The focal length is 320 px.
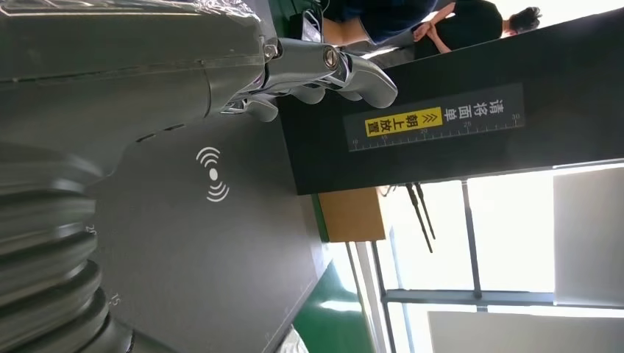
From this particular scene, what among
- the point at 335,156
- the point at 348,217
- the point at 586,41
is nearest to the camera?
the point at 586,41

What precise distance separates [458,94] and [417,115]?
4.7 cm

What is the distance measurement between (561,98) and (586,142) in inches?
1.95

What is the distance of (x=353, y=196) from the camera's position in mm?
544

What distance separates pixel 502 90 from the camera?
323mm

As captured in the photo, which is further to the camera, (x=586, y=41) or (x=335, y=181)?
(x=335, y=181)

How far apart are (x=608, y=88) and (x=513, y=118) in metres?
0.08

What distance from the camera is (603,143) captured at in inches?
11.88

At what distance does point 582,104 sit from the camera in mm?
301

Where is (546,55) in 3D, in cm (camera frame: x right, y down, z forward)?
(22.5, -12.0, 30.3)

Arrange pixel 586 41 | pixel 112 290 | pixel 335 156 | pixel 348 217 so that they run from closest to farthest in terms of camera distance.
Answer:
pixel 112 290, pixel 586 41, pixel 335 156, pixel 348 217

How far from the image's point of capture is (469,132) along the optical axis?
1.124 ft

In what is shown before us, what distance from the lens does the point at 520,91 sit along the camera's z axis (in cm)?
31.7

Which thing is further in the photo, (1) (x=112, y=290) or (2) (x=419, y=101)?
(2) (x=419, y=101)

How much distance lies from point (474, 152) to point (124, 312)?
34.9 centimetres

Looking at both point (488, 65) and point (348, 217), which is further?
point (348, 217)

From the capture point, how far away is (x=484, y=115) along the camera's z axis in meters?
0.33

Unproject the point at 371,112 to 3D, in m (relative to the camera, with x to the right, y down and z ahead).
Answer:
(0.069, -0.080, 0.375)

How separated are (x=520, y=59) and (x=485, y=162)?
0.352ft

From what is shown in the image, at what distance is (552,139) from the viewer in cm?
31.6

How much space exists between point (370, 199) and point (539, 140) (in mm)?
266

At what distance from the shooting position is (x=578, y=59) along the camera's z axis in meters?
0.29

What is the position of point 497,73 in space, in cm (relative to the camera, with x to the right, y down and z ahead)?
(18.8, -10.8, 32.1)
